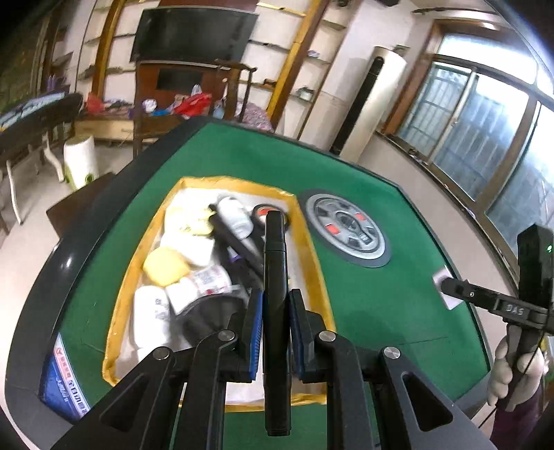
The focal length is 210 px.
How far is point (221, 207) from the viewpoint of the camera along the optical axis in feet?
0.92

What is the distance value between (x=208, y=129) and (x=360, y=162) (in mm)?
1959

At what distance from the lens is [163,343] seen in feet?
0.44

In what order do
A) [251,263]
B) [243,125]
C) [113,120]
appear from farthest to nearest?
[113,120] > [243,125] > [251,263]

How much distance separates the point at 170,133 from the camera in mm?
460

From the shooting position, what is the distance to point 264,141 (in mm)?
612

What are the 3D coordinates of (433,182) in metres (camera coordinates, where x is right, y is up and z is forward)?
(1.182, 0.413, 1.206)

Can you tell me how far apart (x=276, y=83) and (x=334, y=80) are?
620mm

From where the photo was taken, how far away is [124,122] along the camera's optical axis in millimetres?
1423

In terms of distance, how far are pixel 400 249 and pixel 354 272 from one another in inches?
7.87

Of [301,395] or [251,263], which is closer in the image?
[301,395]

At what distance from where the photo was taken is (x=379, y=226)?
1.525ft

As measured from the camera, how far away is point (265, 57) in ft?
5.04

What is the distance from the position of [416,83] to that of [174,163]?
232.2cm

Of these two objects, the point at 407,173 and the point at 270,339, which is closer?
the point at 270,339

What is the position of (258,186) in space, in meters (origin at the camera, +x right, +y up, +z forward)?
(-0.023, 0.081, 0.319)

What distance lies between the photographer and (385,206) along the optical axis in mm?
579

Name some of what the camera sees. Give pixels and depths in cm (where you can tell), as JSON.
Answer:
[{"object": "yellow-rimmed tray", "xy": [310, 251], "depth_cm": 25.5}, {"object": "grey round hub", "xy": [350, 235], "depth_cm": 38.8}, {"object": "white adapter", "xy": [440, 277], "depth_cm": 19.2}, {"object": "blue-labelled pack", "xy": [66, 385]}, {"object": "tape roll", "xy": [265, 208]}, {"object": "yellow sponge", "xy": [164, 266], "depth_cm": 17.7}]
